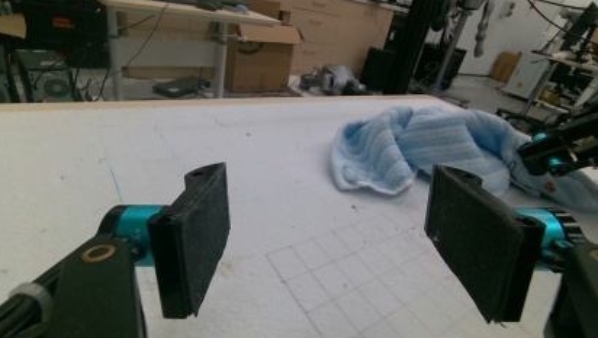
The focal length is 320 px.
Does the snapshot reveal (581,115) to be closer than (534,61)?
Yes

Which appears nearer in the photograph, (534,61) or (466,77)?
(534,61)

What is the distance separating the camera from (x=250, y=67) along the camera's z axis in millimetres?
2454

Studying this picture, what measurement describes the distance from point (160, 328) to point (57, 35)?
2679 mm

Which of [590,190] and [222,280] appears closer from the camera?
[222,280]

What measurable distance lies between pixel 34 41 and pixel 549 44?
4690mm

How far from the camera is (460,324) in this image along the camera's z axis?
19.0 centimetres

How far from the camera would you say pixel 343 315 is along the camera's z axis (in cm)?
18.0

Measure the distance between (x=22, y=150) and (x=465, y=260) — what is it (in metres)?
0.328

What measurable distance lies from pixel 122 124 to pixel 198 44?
5.625 feet

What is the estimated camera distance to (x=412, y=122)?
34.8 cm

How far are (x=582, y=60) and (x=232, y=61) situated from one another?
344.9 cm

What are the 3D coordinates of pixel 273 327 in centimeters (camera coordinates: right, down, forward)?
(-1.3, 8.4, 16.6)

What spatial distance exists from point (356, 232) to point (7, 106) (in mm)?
364

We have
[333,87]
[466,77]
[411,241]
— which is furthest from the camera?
[466,77]

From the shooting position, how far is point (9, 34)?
192.1cm

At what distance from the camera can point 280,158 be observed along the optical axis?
0.328 m

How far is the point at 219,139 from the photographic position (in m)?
0.341

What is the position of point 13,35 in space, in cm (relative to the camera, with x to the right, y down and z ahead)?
(-176.8, -82.8, 193.8)

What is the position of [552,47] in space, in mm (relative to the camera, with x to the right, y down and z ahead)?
(2767, -1333, 3431)

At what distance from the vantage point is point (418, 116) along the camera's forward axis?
353 millimetres

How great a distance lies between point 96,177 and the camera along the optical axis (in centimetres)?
24.5

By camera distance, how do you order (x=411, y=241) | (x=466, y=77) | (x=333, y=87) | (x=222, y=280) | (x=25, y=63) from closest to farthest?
(x=222, y=280)
(x=411, y=241)
(x=25, y=63)
(x=333, y=87)
(x=466, y=77)
